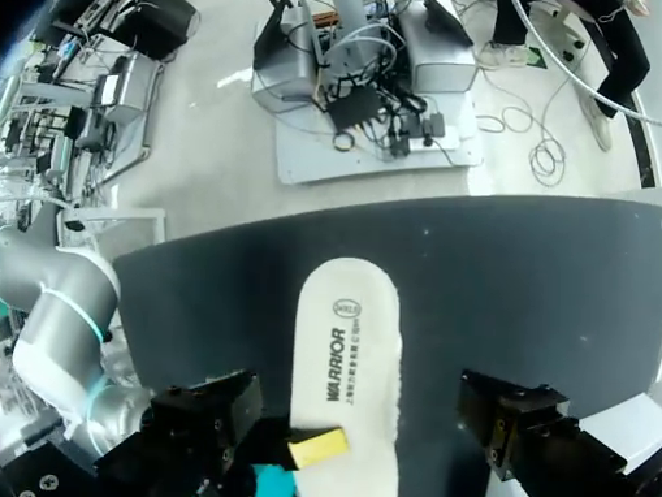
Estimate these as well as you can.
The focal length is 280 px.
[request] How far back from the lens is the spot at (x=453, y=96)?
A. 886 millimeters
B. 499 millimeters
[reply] A
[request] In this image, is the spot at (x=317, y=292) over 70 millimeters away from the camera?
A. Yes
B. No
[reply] A
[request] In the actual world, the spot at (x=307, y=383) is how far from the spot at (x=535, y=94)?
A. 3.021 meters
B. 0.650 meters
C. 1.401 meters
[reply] C
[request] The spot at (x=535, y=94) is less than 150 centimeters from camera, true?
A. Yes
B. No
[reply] A
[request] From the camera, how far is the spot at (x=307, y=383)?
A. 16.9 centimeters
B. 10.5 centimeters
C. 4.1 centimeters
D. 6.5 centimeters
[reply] A
